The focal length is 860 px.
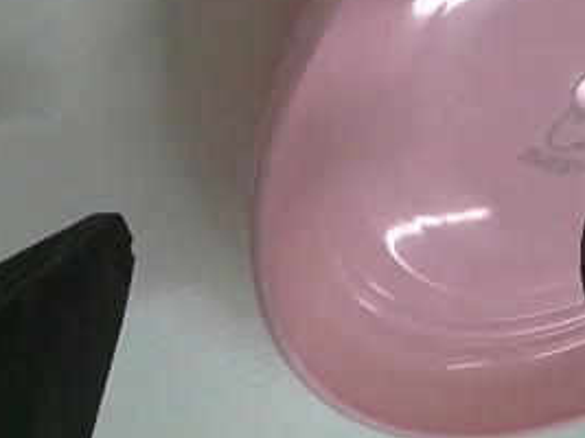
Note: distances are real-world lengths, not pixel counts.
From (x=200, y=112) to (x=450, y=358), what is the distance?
4.05 inches

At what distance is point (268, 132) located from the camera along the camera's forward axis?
15.0cm

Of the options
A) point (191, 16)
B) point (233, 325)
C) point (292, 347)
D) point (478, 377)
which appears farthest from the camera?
point (478, 377)

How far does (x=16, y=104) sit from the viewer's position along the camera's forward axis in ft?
0.521

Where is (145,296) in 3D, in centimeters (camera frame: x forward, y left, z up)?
(19.8, 3.2, -1.7)

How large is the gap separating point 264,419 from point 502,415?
0.214 ft

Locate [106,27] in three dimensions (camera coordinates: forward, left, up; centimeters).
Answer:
(15.4, 3.3, 3.4)

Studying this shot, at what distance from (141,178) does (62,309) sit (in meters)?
0.056

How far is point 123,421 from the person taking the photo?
0.728 feet

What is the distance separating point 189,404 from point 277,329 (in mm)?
56

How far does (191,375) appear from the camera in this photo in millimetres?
219

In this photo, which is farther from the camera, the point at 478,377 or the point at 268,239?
the point at 478,377

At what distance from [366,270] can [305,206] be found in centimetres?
3.1

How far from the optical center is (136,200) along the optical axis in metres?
0.181

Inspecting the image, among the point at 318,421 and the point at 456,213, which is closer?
the point at 456,213

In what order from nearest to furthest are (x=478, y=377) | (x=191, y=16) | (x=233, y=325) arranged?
(x=191, y=16) → (x=233, y=325) → (x=478, y=377)

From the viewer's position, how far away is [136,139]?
171 mm

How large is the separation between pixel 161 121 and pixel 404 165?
0.054m

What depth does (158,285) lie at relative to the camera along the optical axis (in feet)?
0.648

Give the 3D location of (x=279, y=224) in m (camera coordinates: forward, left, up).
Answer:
(0.171, 0.002, -0.001)

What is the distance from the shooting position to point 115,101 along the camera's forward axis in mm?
165

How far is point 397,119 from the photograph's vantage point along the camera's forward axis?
179mm

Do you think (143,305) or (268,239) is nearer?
(268,239)
